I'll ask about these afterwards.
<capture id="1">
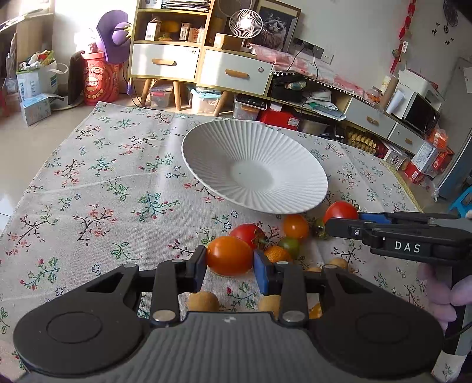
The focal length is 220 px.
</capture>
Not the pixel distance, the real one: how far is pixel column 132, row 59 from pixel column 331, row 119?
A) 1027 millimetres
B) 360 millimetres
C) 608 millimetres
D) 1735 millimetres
A
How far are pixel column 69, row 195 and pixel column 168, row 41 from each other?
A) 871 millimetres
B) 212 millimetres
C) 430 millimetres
A
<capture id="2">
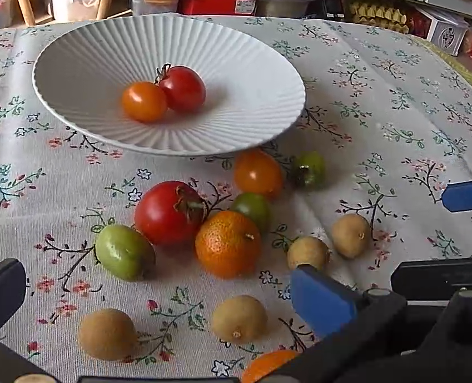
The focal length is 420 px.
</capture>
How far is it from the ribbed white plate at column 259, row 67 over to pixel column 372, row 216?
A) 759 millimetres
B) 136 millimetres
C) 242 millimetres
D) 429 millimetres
B
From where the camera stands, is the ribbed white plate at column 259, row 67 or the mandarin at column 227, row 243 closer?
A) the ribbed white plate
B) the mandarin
B
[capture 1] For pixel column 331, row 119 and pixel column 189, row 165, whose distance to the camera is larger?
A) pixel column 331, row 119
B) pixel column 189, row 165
A
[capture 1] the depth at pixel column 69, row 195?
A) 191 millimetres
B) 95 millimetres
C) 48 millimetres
A
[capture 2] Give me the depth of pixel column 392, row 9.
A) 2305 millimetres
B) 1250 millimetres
B
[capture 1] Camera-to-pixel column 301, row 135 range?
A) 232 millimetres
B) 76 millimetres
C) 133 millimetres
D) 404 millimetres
D
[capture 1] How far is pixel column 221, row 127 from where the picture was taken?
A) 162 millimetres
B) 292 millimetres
B
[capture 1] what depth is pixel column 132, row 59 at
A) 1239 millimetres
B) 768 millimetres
B
